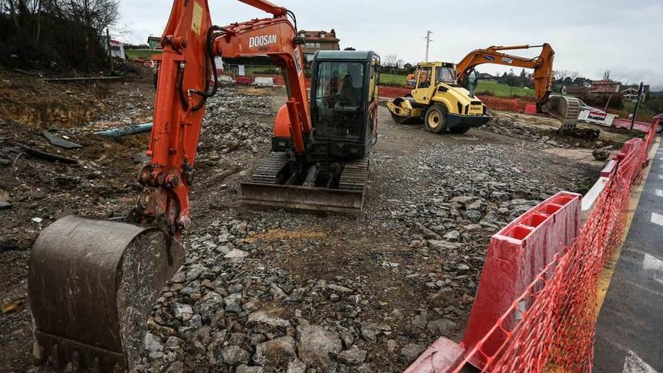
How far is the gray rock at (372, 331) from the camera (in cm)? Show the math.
Edges: (360, 331), (381, 331)
True size ≈ 18.2 cm
Size in the image = 381 - 360 = 21 px
Focal length ≈ 380 px
Depth = focal length × true size / size in the image = 380 × 18.2 / 21 = 329.3 cm
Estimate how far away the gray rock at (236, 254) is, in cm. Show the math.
Edges: (227, 253), (247, 255)
True size ≈ 24.0 cm
Size in the image = √((247 - 227)² + (255 - 253)²) = 20 px
Depth = focal length × true size / size in the image = 380 × 24.0 / 20 = 456.0 cm
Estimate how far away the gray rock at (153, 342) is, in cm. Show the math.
Edges: (149, 331), (149, 352)
True size ≈ 16.0 cm
Size in the image = 352 - 331 = 21 px
Depth = focal length × true size / size in the image = 380 × 16.0 / 21 = 289.5 cm
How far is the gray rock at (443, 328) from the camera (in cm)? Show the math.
Edges: (427, 328), (456, 325)
True size ≈ 25.9 cm
Size in the image = √((456 - 427)² + (328 - 325)²) = 29 px
Depth = focal length × true size / size in the image = 380 × 25.9 / 29 = 339.4 cm
